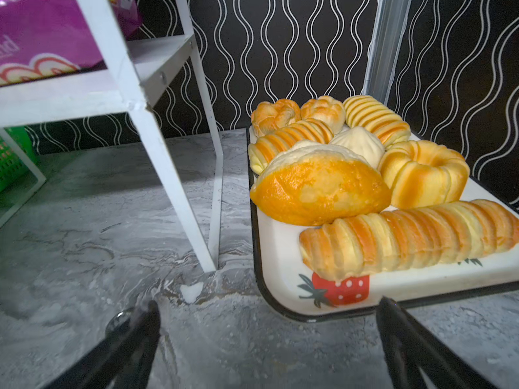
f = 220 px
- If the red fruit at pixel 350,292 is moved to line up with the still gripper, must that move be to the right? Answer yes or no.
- no
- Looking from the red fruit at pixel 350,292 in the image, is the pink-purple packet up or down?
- up
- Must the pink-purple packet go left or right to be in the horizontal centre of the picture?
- right
